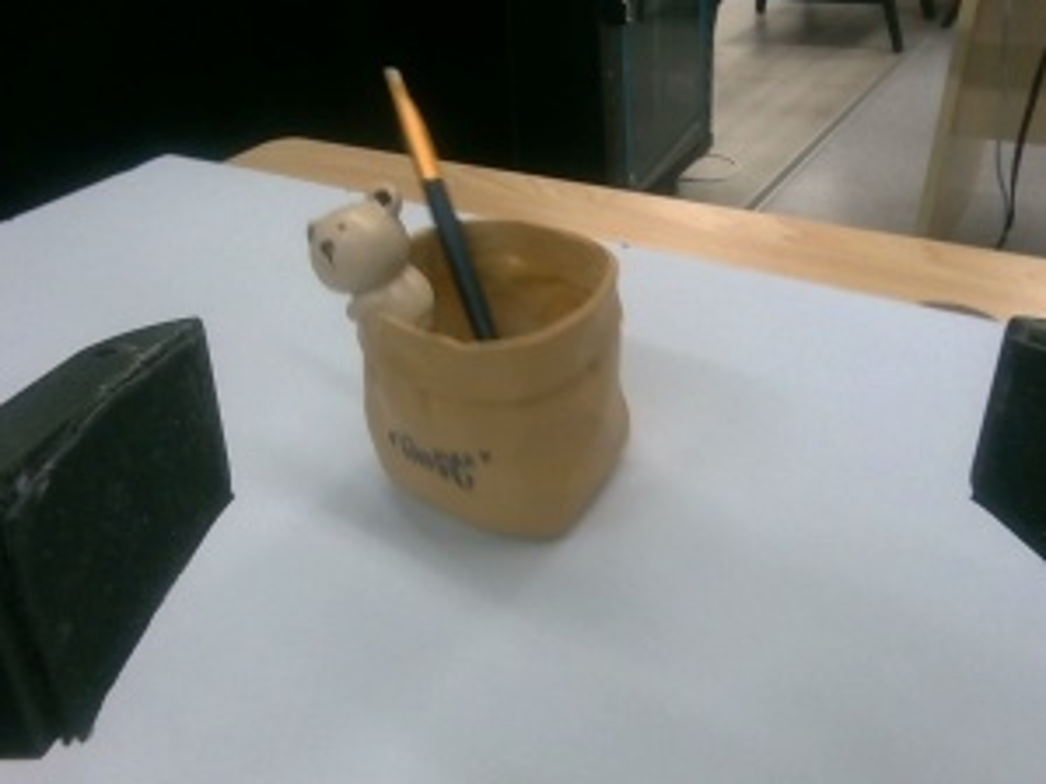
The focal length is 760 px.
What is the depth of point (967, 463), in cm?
24.6
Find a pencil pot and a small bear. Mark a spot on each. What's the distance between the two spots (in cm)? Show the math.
Pencil pot: pixel (498, 414), depth ~ 20.6 cm
Small bear: pixel (358, 236), depth ~ 20.0 cm
Difference in the image plane ~ 6.0 cm
Depth difference = 20.6 - 20.0 = 0.6 cm
Total distance = sqrt(difference in the image plane**2 + depth difference**2) = sqrt(6.0**2 + 0.6**2) = 6.0 cm
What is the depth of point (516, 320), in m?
0.26
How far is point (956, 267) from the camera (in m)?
0.38
